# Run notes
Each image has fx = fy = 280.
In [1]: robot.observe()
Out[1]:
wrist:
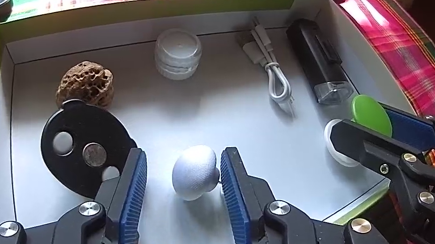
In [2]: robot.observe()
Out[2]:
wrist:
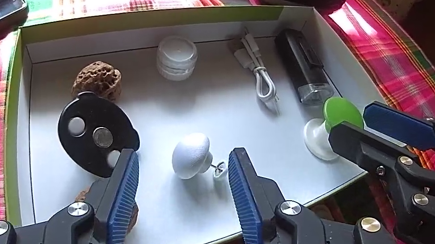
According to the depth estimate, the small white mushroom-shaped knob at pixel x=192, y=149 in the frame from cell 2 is 0.133 m from the camera.
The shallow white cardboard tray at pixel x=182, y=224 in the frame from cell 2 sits 0.130 m from the camera.
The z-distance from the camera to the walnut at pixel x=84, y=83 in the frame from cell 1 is 0.121 m.
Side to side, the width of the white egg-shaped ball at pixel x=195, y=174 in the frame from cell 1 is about 0.021 m.
